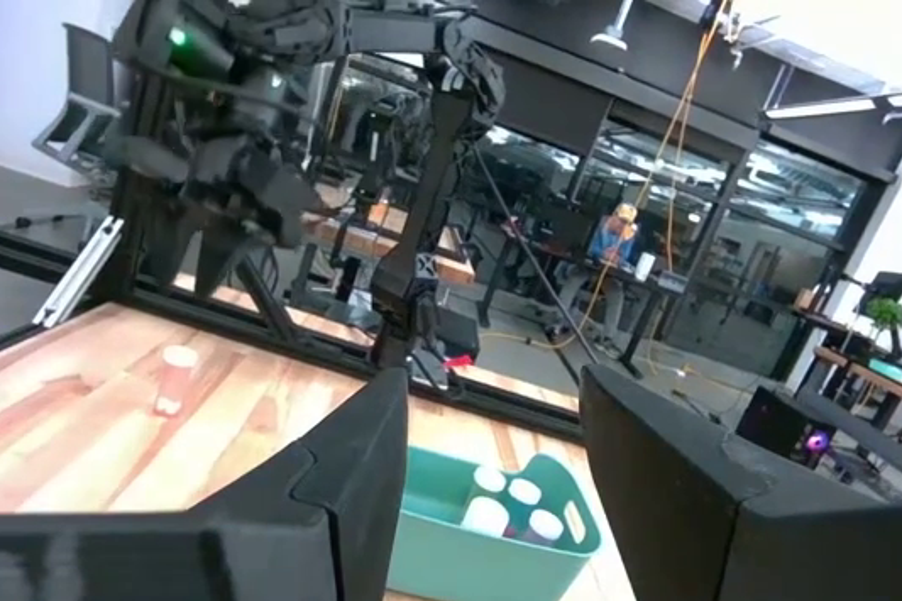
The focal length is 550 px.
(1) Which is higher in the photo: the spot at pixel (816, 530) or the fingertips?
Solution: the fingertips
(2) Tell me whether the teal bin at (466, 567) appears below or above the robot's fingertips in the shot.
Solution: below
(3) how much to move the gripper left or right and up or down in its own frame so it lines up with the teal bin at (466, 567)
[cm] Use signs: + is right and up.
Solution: (-0.2, -25.0)
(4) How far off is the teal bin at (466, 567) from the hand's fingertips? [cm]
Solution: 31.6
